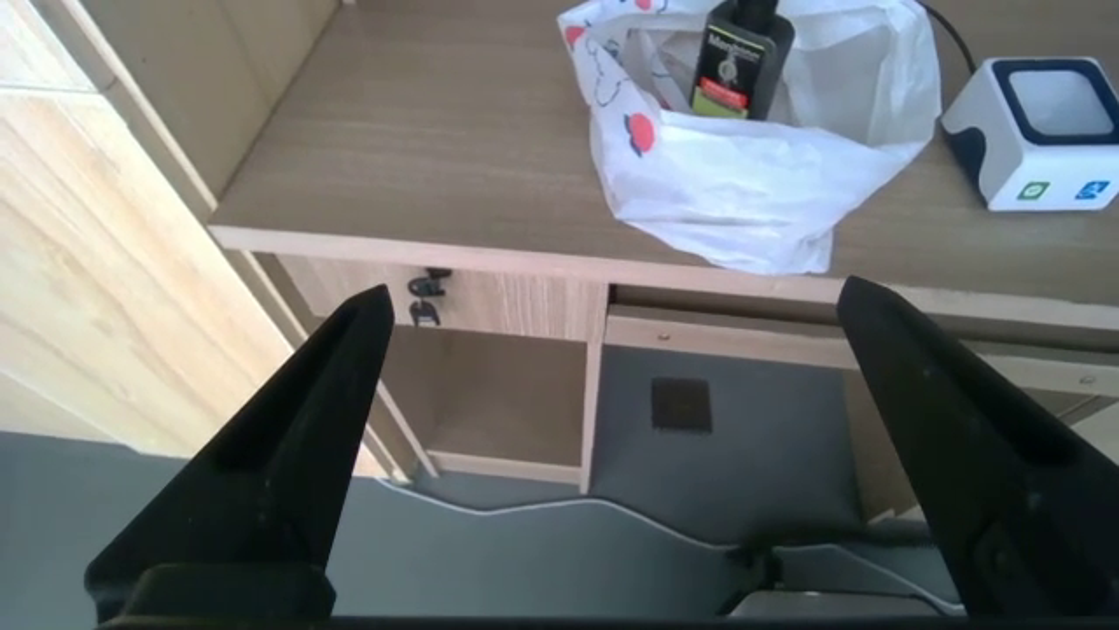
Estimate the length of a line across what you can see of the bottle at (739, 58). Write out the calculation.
True size ≈ 6.4 cm
Endpoints: (699, 50), (781, 67)
Size in pixels = √((781 − 699)² + (67 − 50)²) = 84 px
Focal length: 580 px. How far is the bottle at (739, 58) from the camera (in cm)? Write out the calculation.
Distance from the camera = focal length × true size / size in pixels = 580 × 6.4 / 84 = 44.2 cm
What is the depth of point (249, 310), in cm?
55.8
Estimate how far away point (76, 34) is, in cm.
33.5
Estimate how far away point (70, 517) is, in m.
1.053
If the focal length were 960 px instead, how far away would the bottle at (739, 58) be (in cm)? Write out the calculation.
Distance from the camera = focal length × true size / size in pixels = 960 × 6.4 / 84 = 73.1 cm
